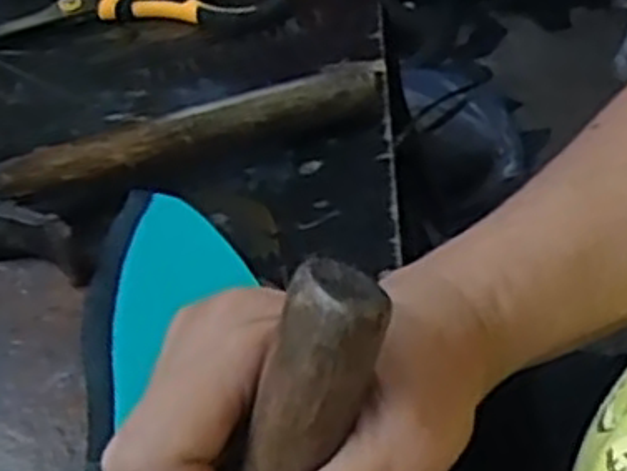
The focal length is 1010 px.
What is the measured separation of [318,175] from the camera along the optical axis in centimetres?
42.3

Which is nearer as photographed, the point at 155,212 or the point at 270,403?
the point at 270,403

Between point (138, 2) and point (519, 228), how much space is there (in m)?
0.27

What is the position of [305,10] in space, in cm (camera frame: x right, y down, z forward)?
(-0.4, -11.3, 50.2)

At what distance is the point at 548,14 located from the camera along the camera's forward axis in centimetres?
172.4

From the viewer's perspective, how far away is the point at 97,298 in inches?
13.84

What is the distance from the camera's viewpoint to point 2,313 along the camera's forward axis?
357mm

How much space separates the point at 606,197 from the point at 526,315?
4.9cm

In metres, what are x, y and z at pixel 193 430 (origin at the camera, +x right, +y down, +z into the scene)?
(-0.027, 0.044, 0.227)

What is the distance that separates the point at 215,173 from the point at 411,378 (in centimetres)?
19.3

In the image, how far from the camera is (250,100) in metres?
0.42

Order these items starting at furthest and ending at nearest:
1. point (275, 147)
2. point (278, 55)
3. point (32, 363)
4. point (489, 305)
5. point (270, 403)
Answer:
point (278, 55)
point (275, 147)
point (32, 363)
point (489, 305)
point (270, 403)

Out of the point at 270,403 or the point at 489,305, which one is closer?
the point at 270,403

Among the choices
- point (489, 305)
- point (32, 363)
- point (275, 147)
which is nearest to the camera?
point (489, 305)

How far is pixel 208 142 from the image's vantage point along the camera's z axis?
411mm

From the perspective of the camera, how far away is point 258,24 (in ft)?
1.63

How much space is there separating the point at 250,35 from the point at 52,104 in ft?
0.33

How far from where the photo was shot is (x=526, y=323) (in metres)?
0.30

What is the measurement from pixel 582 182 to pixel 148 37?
0.26 metres

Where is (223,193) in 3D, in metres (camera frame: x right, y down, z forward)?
(-0.037, -0.017, 0.417)

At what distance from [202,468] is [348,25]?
312mm

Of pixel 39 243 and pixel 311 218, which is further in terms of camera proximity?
pixel 311 218

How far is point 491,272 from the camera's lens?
0.30 meters
